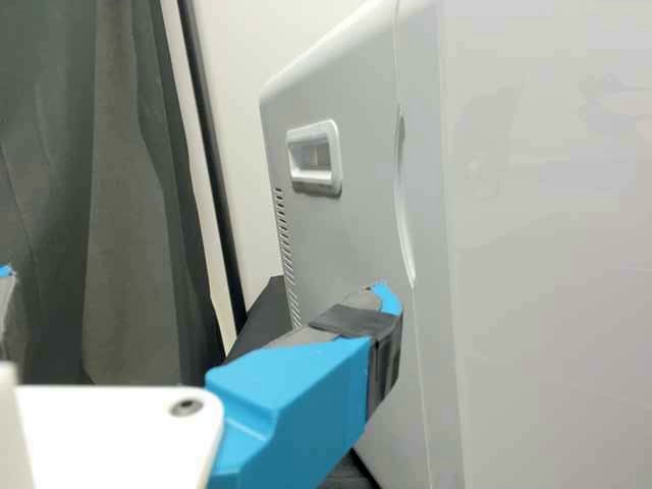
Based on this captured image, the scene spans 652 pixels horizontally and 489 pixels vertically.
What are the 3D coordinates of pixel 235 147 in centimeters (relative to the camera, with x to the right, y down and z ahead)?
(-24.6, -27.8, 127.8)

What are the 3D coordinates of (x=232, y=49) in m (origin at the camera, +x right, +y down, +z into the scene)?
(-0.239, -0.518, 1.208)

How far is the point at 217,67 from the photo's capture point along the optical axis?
1234 millimetres

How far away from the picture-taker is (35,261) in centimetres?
72.0

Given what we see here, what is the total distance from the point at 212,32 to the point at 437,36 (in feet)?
3.845

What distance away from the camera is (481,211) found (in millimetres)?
207

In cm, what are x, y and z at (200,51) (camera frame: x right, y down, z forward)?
(-32.9, -52.0, 122.9)

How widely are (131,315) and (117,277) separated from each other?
70 mm

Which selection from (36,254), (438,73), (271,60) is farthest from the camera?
(271,60)

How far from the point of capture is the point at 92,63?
30.35 inches

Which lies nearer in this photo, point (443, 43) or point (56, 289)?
point (443, 43)

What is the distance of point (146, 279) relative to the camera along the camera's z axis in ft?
2.638

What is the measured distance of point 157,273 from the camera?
2.673 feet

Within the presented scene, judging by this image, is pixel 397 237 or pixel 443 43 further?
pixel 397 237

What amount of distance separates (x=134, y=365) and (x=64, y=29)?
1.849ft

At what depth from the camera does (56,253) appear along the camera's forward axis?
2.447ft

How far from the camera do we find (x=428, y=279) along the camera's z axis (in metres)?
0.235

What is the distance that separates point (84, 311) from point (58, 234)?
5.28 inches

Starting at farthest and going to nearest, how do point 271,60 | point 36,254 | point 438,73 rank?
point 271,60
point 36,254
point 438,73

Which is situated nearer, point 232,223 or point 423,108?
point 423,108

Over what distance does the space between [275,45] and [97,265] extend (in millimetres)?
725

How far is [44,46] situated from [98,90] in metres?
0.094

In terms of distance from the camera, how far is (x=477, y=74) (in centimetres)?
19.3
